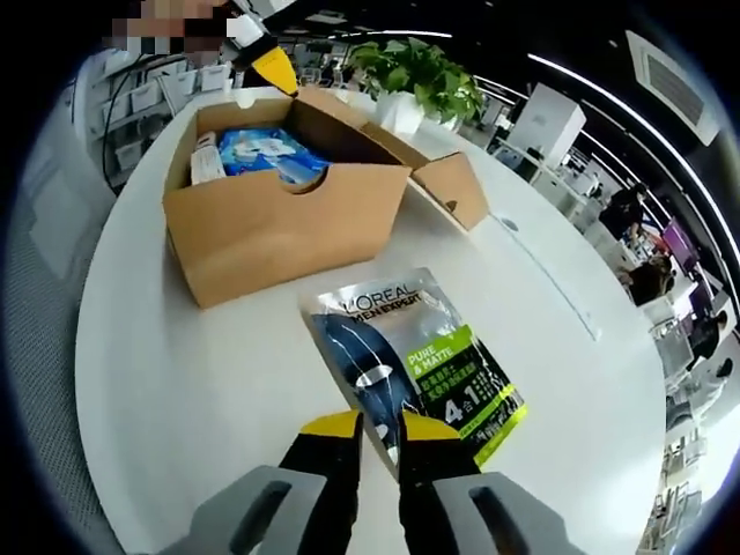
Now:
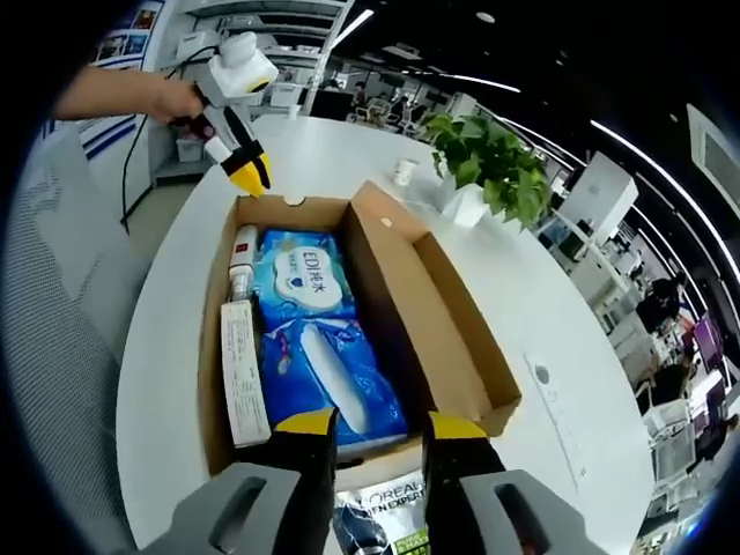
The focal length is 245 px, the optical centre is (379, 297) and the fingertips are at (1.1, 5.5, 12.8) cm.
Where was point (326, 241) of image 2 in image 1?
[277, 133]
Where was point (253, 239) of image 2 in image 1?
[213, 137]
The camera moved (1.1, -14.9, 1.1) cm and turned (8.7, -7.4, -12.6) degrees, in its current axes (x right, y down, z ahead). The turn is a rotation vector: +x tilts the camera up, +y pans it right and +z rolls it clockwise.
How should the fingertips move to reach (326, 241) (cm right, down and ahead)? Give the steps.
Same point in image 1: (277, 133)
Lens distortion: too large to triangulate
Depth: about 32.6 cm
Right of the camera: about -7.3 cm
Down from the camera: about -7.8 cm
Offset = (right, down, depth) - fingertips = (-7.3, -7.8, 32.6) - (1.1, 5.5, 12.8) = (-8.4, -13.3, 19.8) cm
Between the fingers? no
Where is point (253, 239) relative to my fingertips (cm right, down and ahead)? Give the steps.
Same point in image 1: (213, 137)
Lens distortion: too large to triangulate
Depth: about 26.1 cm
Right of the camera: about -15.1 cm
Down from the camera: about -6.9 cm
Offset = (right, down, depth) - fingertips = (-15.1, -6.9, 26.1) - (1.1, 5.5, 12.8) = (-16.2, -12.4, 13.3) cm
Between the fingers? no
